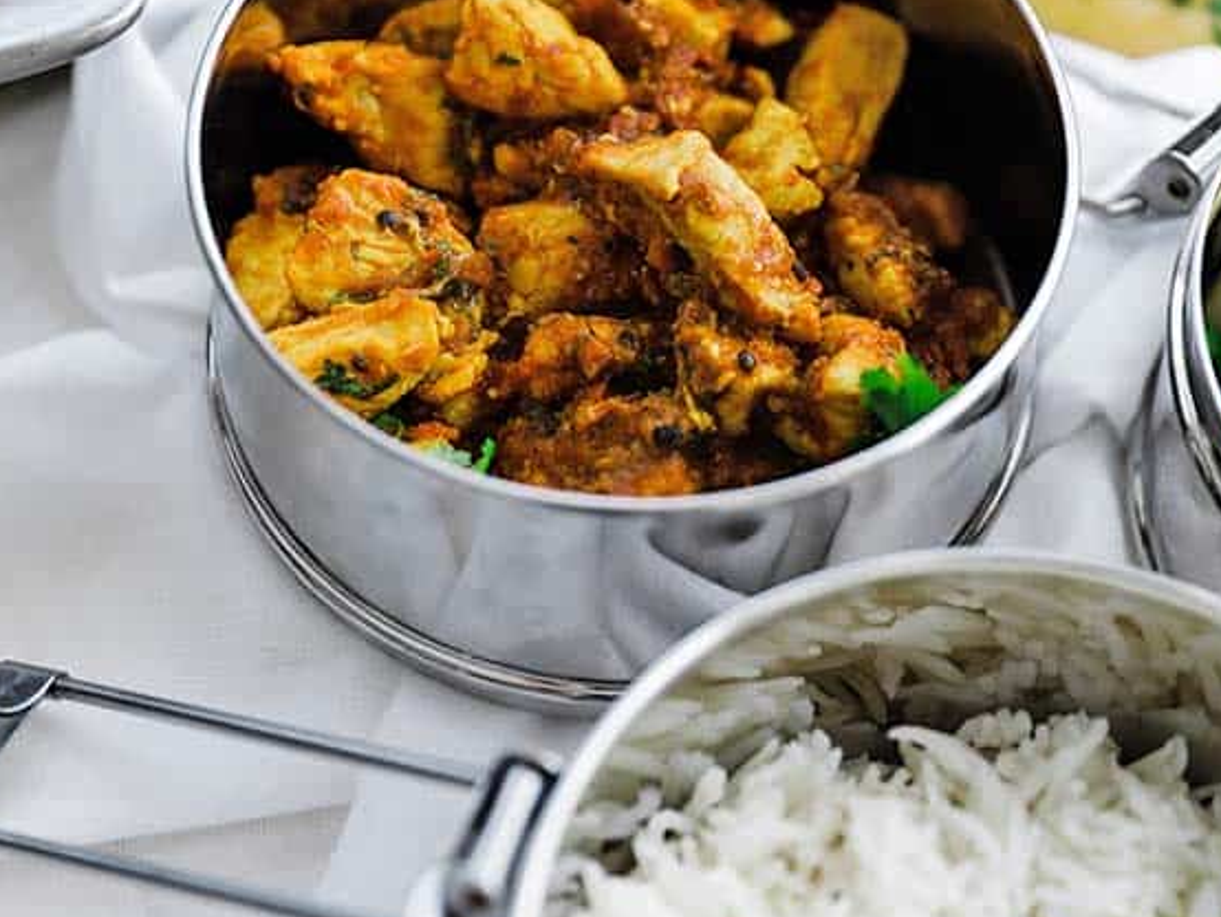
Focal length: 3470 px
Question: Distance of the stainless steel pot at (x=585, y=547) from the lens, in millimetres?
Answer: 479 millimetres

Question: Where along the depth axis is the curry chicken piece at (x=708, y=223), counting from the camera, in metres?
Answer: 0.505 metres

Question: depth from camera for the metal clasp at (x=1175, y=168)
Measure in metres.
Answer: 0.540 metres

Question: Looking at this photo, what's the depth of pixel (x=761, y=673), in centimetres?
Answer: 48.1 centimetres

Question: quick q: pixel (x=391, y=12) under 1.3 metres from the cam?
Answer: yes

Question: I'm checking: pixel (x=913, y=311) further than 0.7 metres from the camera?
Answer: no

